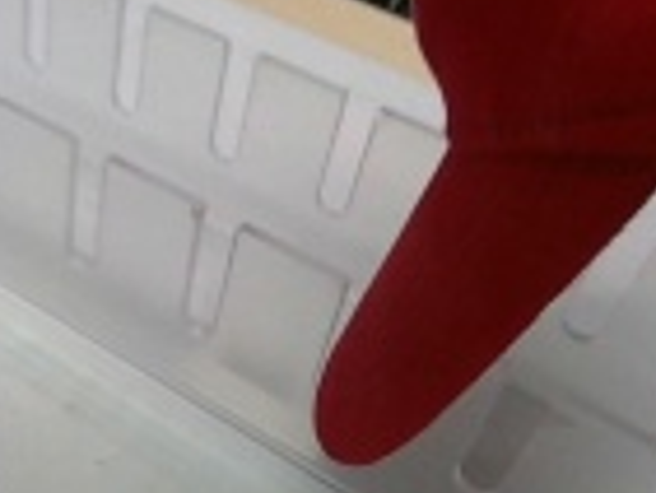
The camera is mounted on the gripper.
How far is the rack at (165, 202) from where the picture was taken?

The camera is separated from the rack at (165, 202) by 9.3 inches.

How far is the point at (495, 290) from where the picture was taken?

The camera is separated from the point at (495, 290) by 6.6 inches.

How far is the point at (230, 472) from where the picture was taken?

The camera is separated from the point at (230, 472) by 10.1 inches.

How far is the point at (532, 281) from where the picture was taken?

The camera is separated from the point at (532, 281) by 6.4 inches.

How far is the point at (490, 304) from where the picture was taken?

The camera is separated from the point at (490, 304) by 6.6 inches.

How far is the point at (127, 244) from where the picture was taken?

The camera is separated from the point at (127, 244) by 9.9 inches.

